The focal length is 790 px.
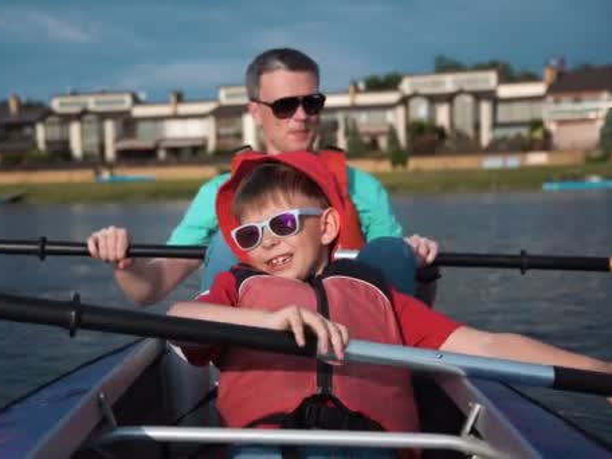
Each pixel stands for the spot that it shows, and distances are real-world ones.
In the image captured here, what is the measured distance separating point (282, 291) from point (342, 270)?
0.21 meters

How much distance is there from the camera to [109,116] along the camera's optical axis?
2500 inches

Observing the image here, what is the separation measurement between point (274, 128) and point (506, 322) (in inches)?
194

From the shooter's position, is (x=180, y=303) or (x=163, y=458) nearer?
(x=180, y=303)

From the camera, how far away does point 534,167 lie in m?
45.2

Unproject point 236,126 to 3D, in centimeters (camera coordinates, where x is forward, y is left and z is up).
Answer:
(6019, 526, 781)

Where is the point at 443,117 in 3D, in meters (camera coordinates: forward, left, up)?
(58.07, -10.01, 8.16)

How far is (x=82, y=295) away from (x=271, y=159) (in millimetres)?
8105

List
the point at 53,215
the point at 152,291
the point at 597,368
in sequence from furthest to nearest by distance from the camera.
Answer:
the point at 53,215, the point at 152,291, the point at 597,368

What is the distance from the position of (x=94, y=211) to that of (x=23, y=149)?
34629mm

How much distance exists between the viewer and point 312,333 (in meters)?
2.09

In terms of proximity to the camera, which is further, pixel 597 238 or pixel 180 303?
pixel 597 238

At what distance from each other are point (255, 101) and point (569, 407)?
9.53 ft

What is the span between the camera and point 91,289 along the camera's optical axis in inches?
412

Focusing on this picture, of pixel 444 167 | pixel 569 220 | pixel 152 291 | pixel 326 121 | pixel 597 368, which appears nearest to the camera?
pixel 597 368

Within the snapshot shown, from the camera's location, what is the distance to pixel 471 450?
217 centimetres

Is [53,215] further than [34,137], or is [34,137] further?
[34,137]

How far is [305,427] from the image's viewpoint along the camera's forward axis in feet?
7.01

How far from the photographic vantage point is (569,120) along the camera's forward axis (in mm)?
56305

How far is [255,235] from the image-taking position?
2337 mm

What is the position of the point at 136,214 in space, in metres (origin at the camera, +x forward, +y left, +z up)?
(28.75, 6.19, 0.56)

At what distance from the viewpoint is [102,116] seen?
63485 mm

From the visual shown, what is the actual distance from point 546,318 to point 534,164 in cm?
4131
